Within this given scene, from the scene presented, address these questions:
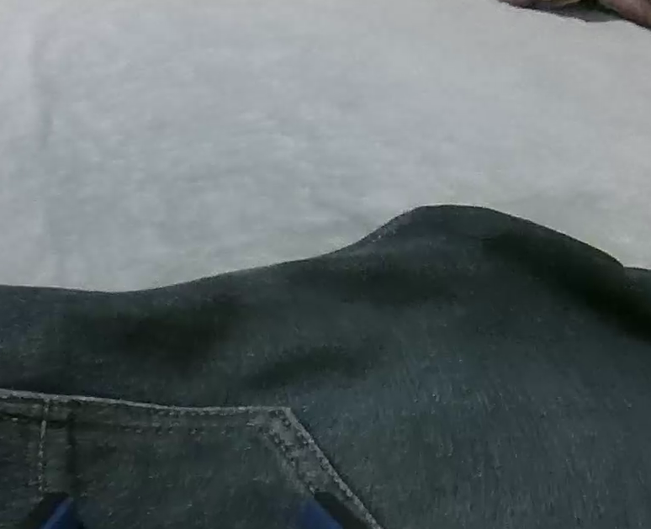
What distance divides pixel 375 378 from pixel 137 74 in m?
0.29

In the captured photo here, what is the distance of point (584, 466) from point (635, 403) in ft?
0.13

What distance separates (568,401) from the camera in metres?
0.19

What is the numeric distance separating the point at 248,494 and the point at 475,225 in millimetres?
131

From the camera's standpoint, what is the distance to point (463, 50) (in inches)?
19.16

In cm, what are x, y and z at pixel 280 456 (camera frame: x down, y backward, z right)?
(5.1, -16.2, -1.1)

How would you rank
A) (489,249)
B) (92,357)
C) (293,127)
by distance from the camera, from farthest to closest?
(293,127), (489,249), (92,357)

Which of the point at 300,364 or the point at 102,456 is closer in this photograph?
the point at 102,456

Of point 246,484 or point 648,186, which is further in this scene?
point 648,186

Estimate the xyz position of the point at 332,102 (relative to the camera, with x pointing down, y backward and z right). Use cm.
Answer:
(-10.0, -37.6, 0.7)

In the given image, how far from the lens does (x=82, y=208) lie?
27.1cm

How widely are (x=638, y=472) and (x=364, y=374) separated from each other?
99 millimetres

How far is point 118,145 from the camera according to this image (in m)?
0.32

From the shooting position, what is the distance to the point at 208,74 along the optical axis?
0.40m

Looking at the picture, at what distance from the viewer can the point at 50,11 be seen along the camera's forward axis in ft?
1.66

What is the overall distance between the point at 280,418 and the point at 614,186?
0.28 meters

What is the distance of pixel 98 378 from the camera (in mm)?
161

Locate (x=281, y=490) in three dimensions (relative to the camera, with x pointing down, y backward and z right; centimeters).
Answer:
(5.8, -15.4, -1.0)

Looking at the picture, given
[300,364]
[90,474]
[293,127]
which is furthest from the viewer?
[293,127]

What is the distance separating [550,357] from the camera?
20.6 cm

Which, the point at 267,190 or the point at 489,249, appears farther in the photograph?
the point at 267,190

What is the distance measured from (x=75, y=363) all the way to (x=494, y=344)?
0.13 metres

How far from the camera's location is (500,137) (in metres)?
0.37
